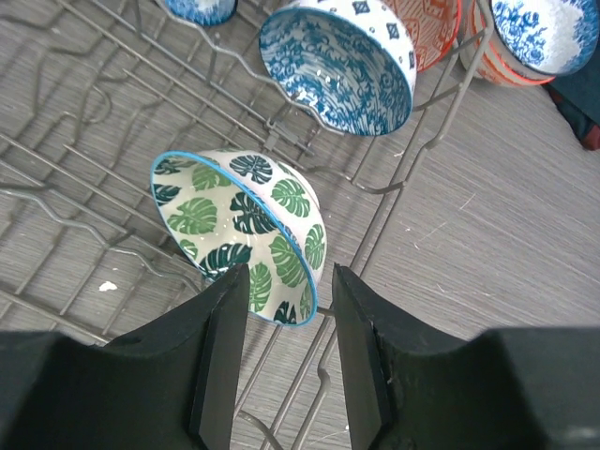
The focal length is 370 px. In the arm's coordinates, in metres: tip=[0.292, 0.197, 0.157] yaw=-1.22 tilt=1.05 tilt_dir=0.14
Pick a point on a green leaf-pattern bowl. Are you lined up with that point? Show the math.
Green leaf-pattern bowl: pixel (234, 206)
Where the gripper would land if lowered straight down: (228, 277)
Error right in the picture: about -0.004 m
Error up in the picture: about 0.047 m
Picture right, in the arm's axes = (cos(yaw), sin(yaw)) = (cos(-1.22), sin(-1.22)) = (0.344, -0.939)
Picture up, in the arm's axes = (-sin(yaw), cos(yaw)) = (0.939, 0.344)
Move = error right * picture right + error up * picture up = -0.004 * (0.344, -0.939) + 0.047 * (0.939, 0.344) = (0.043, 0.020) m
Goal = tip + move = (0.292, 0.197) + (0.043, 0.020) = (0.335, 0.217) m
Distance to move = sqrt(0.043^2 + 0.020^2) = 0.047 m
Lined up (within 0.02 m)? 0.047 >= 0.02, so no
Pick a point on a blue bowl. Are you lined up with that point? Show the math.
Blue bowl: pixel (340, 55)
Where the gripper would land if lowered straight down: (228, 277)
Error right in the picture: about 0.077 m
Error up in the picture: about 0.175 m
Picture right, in the arm's axes = (cos(yaw), sin(yaw)) = (cos(-1.22), sin(-1.22)) = (0.344, -0.939)
Picture up, in the arm's axes = (-sin(yaw), cos(yaw)) = (0.939, 0.344)
Move = error right * picture right + error up * picture up = 0.077 * (0.344, -0.939) + 0.175 * (0.939, 0.344) = (0.191, -0.012) m
Goal = tip + move = (0.292, 0.197) + (0.191, -0.012) = (0.483, 0.185) m
Distance to move = sqrt(0.191^2 + (-0.012)^2) = 0.191 m
Lined up (within 0.02 m)? 0.191 >= 0.02, so no
